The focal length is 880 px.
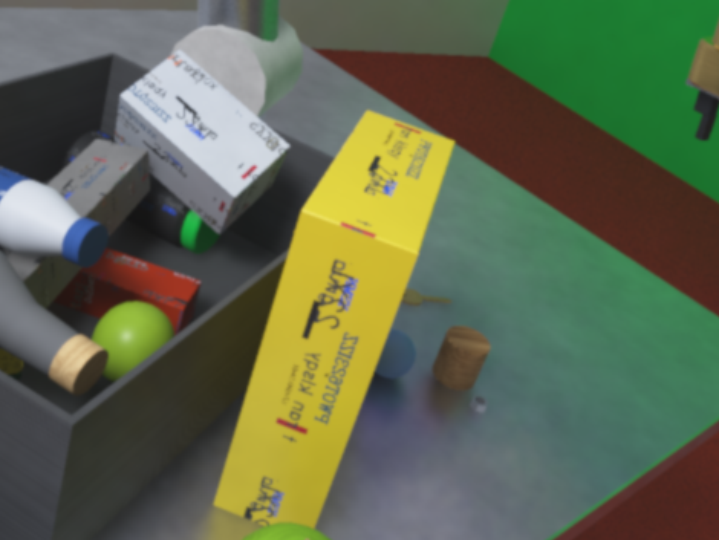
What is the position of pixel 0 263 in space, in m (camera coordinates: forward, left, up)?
(0.515, 0.212, 0.004)

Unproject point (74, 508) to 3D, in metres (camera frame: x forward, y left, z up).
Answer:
(0.482, 0.154, -0.128)

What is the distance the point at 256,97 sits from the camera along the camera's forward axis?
85.1 centimetres

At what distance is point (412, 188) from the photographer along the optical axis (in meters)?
0.520

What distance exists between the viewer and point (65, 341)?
0.497 metres

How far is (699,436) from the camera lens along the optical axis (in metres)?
0.814

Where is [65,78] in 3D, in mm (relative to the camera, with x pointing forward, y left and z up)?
(777, 266, 173)

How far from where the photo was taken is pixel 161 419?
0.540m

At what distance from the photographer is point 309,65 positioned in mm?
1318

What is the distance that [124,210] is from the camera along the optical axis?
698 mm

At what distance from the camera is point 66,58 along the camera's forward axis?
3.548 ft

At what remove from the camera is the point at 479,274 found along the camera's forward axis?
927 millimetres
